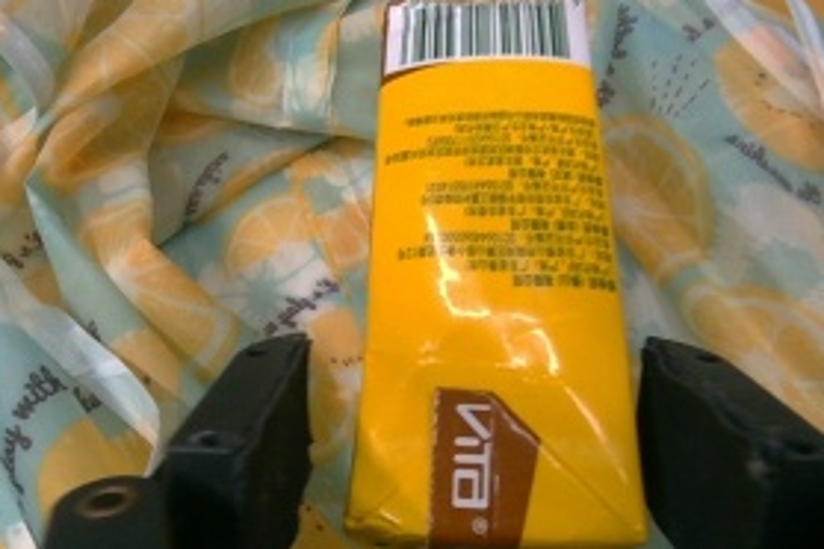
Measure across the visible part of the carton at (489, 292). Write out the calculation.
Physical size ≈ 3.8 cm
Edge pixels: (369, 298), (617, 287)
Size in pixels = √((617 - 369)² + (298 - 287)²) = 248 px
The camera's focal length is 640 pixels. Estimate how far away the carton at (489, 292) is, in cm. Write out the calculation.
Distance = focal length · physical size / size in pixels = 640 · 3.8 / 248 = 9.8 cm
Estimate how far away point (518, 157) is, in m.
0.107
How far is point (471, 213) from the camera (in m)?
0.103
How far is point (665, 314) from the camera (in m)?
0.157
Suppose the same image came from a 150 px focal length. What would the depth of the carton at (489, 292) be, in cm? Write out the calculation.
Distance = focal length · physical size / size in pixels = 150 · 3.8 / 248 = 2.3 cm
